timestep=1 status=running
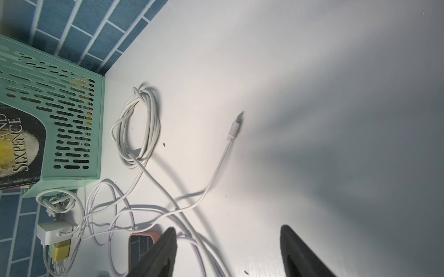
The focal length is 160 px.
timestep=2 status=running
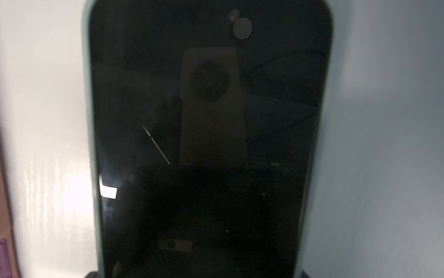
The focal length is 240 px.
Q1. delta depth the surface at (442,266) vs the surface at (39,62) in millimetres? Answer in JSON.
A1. {"result_mm": 25}

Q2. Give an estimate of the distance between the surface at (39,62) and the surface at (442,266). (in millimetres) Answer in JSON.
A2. {"result_mm": 165}

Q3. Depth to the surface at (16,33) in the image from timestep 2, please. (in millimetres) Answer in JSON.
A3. {"result_mm": 74}

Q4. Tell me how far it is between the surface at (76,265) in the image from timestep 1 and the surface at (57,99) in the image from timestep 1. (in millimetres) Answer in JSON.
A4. {"result_mm": 362}

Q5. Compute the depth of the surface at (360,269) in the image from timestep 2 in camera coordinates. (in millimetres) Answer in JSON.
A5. {"result_mm": 102}

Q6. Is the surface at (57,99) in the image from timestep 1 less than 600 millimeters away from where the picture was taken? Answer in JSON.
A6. {"result": true}

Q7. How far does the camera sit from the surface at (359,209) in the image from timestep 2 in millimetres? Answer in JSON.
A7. {"result_mm": 96}

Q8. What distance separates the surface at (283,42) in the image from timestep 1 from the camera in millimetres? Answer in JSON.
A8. {"result_mm": 146}

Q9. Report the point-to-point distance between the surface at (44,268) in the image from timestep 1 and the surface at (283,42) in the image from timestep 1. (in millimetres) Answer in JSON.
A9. {"result_mm": 819}

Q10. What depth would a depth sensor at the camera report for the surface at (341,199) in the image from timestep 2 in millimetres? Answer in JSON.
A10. {"result_mm": 95}

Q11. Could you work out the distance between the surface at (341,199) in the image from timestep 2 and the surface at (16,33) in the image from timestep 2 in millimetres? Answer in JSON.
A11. {"result_mm": 130}

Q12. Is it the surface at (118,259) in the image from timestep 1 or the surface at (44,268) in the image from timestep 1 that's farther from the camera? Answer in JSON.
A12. {"result": "surface at (44,268) in the image from timestep 1"}

